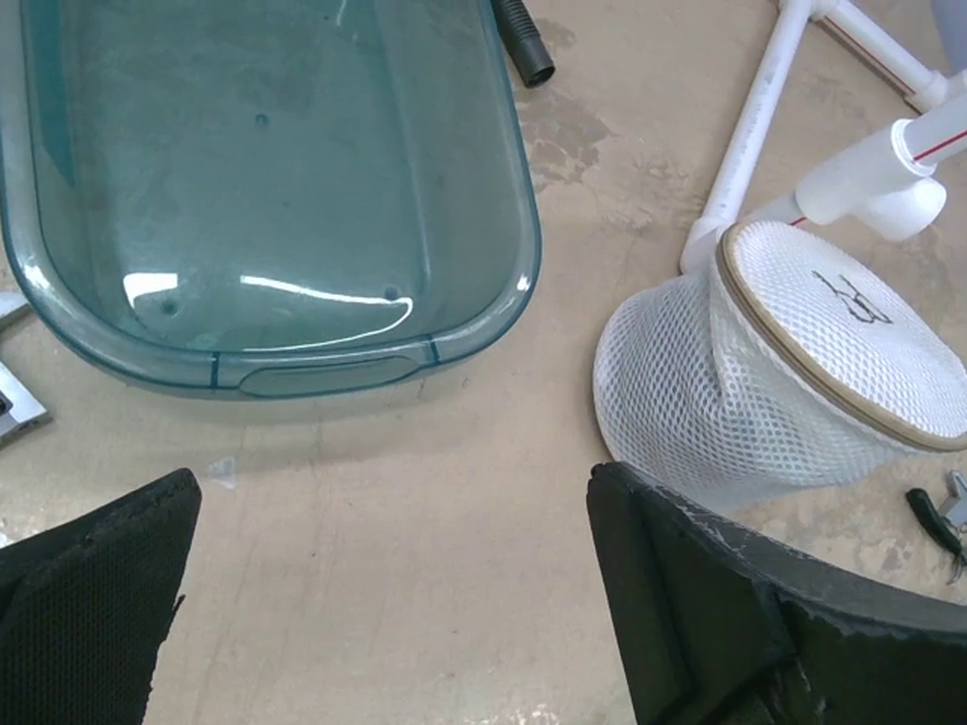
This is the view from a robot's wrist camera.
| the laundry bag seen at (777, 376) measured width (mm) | 192 |
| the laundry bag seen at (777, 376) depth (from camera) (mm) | 309 |
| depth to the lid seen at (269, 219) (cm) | 38 |
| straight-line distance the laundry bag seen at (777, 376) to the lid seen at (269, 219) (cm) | 29 |
